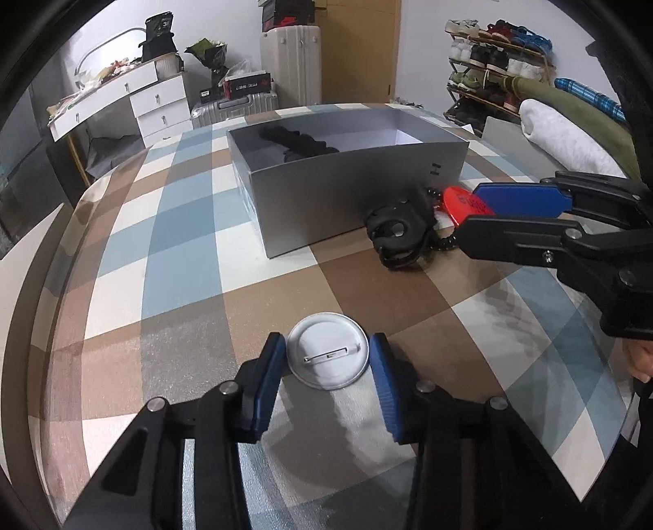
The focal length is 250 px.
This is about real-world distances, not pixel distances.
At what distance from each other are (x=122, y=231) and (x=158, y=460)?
0.799 ft

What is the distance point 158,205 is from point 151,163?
0.17 metres

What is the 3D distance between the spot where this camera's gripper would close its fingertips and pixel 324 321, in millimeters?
12

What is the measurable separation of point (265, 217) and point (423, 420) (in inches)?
5.00

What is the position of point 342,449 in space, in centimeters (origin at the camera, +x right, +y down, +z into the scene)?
(0.7, 7.8, 9.5)

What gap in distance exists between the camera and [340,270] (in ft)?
0.52

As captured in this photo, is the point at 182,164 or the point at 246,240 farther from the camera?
the point at 182,164

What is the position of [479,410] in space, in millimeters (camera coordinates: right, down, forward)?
(51, 44, 64)

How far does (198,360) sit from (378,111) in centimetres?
26.4

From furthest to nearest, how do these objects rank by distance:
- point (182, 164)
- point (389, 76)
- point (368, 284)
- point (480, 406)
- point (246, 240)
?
point (389, 76), point (182, 164), point (246, 240), point (368, 284), point (480, 406)

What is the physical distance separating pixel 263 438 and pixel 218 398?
0.05 metres

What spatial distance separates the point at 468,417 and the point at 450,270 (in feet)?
0.38

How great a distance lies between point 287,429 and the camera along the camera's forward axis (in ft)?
0.33

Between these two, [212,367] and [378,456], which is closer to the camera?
[378,456]

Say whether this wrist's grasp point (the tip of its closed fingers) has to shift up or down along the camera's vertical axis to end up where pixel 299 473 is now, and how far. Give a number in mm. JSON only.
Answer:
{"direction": "down", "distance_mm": 52}

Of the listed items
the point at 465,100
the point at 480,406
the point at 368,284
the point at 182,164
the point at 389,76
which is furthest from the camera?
the point at 389,76

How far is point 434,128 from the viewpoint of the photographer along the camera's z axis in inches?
7.53

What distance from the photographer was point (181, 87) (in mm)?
926

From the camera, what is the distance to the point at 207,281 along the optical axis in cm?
15.3

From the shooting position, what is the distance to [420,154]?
15.5 cm

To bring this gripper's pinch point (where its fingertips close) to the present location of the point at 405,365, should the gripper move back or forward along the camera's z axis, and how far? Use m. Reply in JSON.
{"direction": "back", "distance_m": 0.039}

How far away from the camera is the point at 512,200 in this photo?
10.3cm

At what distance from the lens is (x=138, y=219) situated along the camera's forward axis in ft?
0.66

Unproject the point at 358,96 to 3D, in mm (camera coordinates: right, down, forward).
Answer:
(282, -1631, 1808)

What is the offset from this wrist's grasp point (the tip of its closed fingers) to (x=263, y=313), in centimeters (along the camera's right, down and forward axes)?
(-3.6, -1.5, 0.9)

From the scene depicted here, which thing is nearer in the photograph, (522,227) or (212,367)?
(522,227)

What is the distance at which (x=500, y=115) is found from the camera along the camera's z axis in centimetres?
100.2
